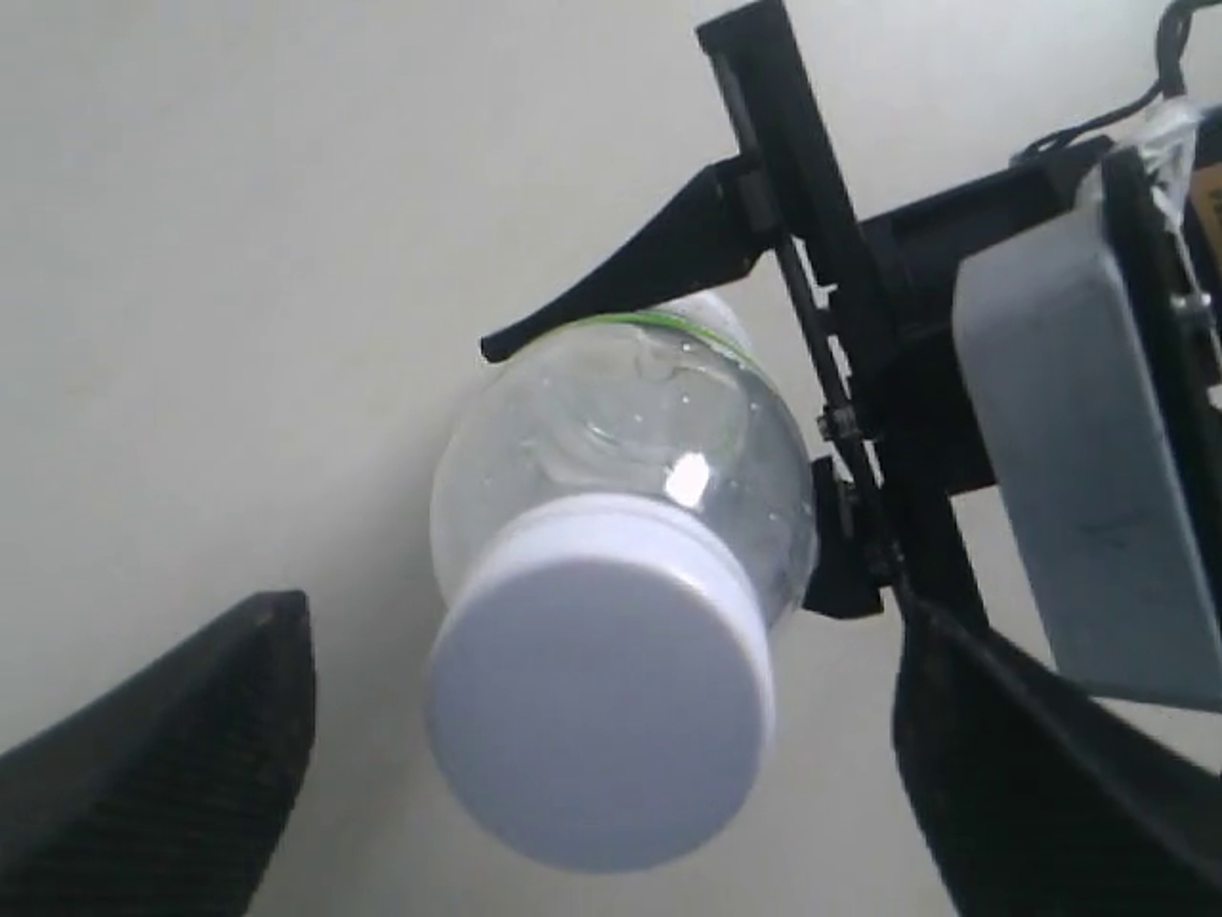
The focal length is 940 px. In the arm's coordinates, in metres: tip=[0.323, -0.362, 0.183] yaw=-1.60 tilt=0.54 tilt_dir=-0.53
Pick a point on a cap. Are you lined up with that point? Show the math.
Cap: at (602, 717)
Spot straight below the gripper: (620, 666)
Offset right in the image ≈ -0.005 m
Offset up in the image ≈ -0.004 m
Image right, in the arm's axes = (cos(yaw), sin(yaw)) = (cos(-1.60), sin(-1.60)) = (-0.029, -1.000)
Image up, in the arm's axes = (-sin(yaw), cos(yaw)) = (1.000, -0.029)
Move = offset right × image right + offset up × image up = -0.005 × (-0.029, -1.000) + (-0.004) × (1.000, -0.029) = (-0.004, 0.005) m
New position = tip + move = (0.323, -0.362) + (-0.004, 0.005) = (0.319, -0.357) m
Length of the move = √((-0.004)² + 0.005²) = 0.006 m
Lined up (within 0.02 m)? 0.006 < 0.02, so yes
